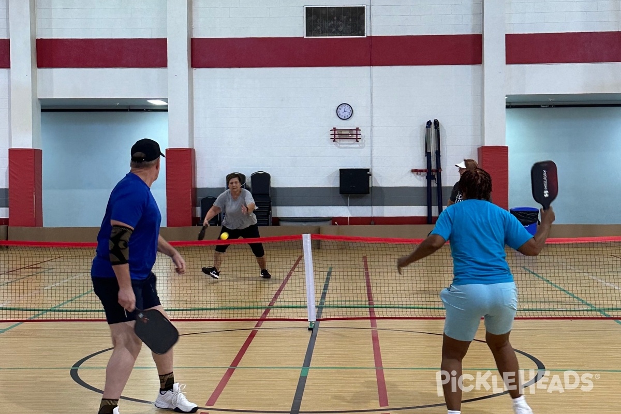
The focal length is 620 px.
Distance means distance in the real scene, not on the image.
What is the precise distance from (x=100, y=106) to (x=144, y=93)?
13.8 ft

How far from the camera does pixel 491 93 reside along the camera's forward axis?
17.4 m

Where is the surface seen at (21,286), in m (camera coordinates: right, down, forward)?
(-5.21, 1.43, 11.17)

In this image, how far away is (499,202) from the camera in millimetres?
17375

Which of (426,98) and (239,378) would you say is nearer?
(239,378)

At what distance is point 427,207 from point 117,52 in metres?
10.0

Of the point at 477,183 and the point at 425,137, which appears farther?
the point at 425,137

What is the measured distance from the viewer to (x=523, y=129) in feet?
68.5

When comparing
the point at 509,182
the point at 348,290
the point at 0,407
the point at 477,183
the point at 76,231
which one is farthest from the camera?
the point at 509,182

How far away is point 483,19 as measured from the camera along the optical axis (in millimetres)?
17406

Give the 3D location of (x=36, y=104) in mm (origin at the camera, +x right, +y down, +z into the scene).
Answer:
(-7973, -2974, 18016)

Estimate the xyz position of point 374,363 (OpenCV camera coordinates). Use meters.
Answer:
(0.62, 1.51, 5.98)

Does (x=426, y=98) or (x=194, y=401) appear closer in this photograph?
(x=194, y=401)

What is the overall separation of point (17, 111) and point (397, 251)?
11436 mm

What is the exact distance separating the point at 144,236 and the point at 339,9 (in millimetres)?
15169

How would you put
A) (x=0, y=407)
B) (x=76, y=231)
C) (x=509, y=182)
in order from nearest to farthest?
(x=0, y=407)
(x=76, y=231)
(x=509, y=182)

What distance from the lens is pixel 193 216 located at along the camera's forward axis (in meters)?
18.0

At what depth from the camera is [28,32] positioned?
57.8 ft

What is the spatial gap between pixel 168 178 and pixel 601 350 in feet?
44.5

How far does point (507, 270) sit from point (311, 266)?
146 inches

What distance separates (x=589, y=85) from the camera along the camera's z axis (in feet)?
57.4

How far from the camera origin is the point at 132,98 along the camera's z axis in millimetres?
18266

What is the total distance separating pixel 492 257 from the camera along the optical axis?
3.96 meters
